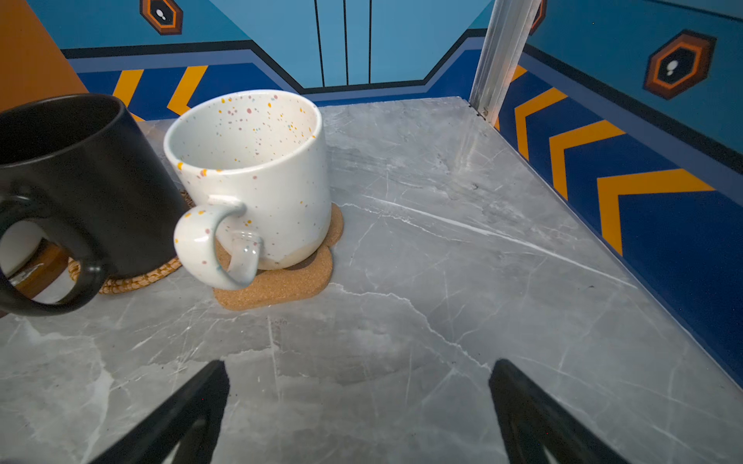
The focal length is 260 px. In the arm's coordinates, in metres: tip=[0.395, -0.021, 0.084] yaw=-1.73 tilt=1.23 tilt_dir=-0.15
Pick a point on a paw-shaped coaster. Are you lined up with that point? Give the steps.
Paw-shaped coaster: pixel (281, 289)
Spot straight below the gripper: (360, 415)
Gap right in the image ≈ -0.058 m
Gap up in the image ≈ 0.072 m
Image right, in the arm's axes = (cos(yaw), sin(yaw)) = (cos(-1.73), sin(-1.73)) = (-0.159, -0.987)
Image up, in the arm's axes = (-sin(yaw), cos(yaw)) = (0.987, -0.159)
Move = gap right · image right + gap up · image up = -0.058 · (-0.159, -0.987) + 0.072 · (0.987, -0.159) = (0.080, 0.046) m
Goal = tip + move = (0.395, -0.021) + (0.080, 0.046) = (0.475, 0.025) m
Distance to move = √(0.080² + 0.046²) = 0.092 m
Lined up (within 0.02 m)? 0.092 ≥ 0.02, so no
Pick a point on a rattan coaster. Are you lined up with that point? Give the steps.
Rattan coaster: pixel (134, 282)
Spot straight below the gripper: (360, 415)
Gap right in the image ≈ -0.173 m
Gap up in the image ≈ 0.079 m
Image right, in the arm's axes = (cos(yaw), sin(yaw)) = (cos(-1.73), sin(-1.73)) = (-0.159, -0.987)
Image up, in the arm's axes = (-sin(yaw), cos(yaw)) = (0.987, -0.159)
Move = gap right · image right + gap up · image up = -0.173 · (-0.159, -0.987) + 0.079 · (0.987, -0.159) = (0.105, 0.158) m
Goal = tip + move = (0.395, -0.021) + (0.105, 0.158) = (0.500, 0.137) m
Distance to move = √(0.105² + 0.158²) = 0.190 m
Lined up (within 0.02 m)? 0.190 ≥ 0.02, so no
